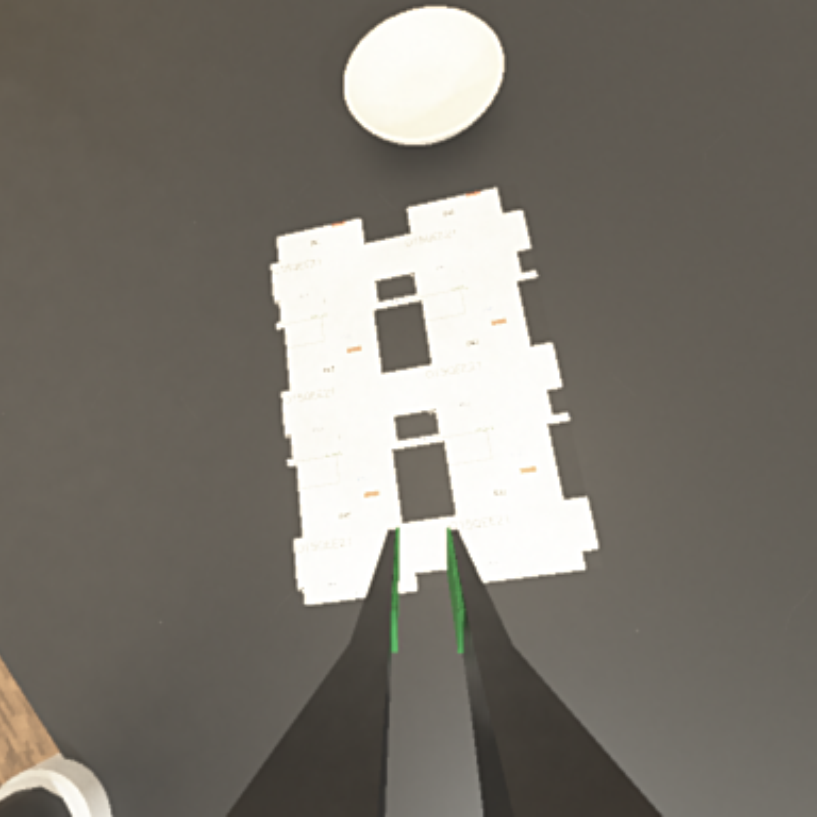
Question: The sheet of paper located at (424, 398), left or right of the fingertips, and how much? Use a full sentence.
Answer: The lateral offset of the sheet of paper located at (424, 398) from the gripper fingertips is 0.8 centimetres to the right.

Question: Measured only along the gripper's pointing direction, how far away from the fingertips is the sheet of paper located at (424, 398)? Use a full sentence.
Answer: Looking down the gripper's axis, the fingertips are behind the sheet of paper located at (424, 398) by 23.4 centimetres.

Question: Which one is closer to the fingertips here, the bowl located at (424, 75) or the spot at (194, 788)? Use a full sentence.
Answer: From the fingertips, the nearer of the bowl located at (424, 75) and the spot at (194, 788) is the spot at (194, 788).

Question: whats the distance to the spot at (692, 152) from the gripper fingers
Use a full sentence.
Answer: Distance from the claw tips to the spot at (692, 152) is estimated at 40.1 centimetres.

